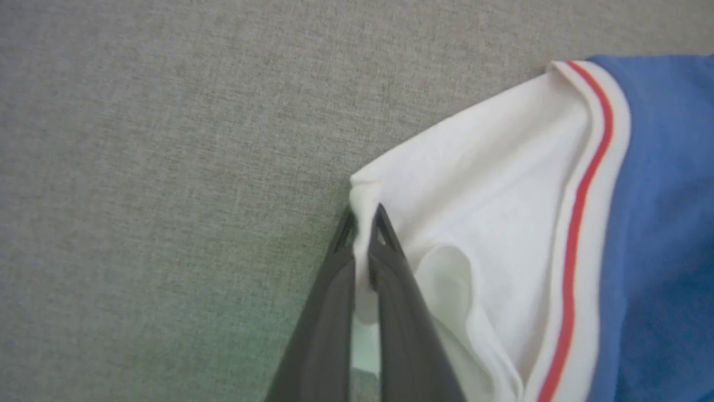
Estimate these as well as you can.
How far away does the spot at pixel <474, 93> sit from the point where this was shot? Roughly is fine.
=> 0.11 meters
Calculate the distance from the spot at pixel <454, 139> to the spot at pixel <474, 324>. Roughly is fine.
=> 0.07 meters
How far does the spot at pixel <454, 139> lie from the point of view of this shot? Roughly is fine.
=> 0.11 meters
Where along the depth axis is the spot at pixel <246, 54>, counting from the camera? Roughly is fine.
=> 0.10 meters
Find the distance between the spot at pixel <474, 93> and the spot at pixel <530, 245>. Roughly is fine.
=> 0.06 meters
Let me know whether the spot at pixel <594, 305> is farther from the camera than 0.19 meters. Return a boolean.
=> False
